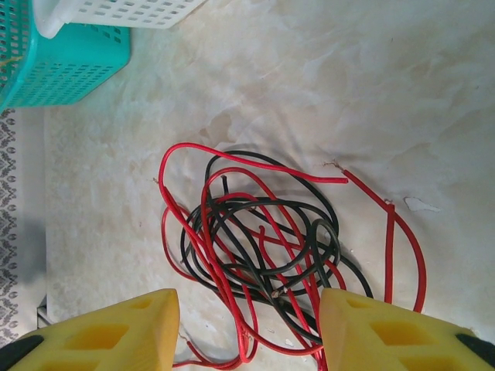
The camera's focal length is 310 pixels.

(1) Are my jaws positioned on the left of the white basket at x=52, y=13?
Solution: No.
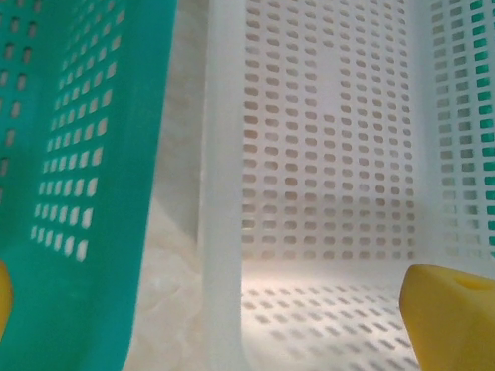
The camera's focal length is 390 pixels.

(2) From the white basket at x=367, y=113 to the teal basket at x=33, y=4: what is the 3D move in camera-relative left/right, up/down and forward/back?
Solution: 21.7 centimeters left, 5.5 centimeters up, 7.9 centimeters back.
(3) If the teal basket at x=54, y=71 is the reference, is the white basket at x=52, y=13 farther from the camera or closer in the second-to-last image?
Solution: Closer.
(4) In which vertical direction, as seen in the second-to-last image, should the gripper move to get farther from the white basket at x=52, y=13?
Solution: Down.
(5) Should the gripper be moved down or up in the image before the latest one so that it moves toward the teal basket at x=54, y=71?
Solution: Up.
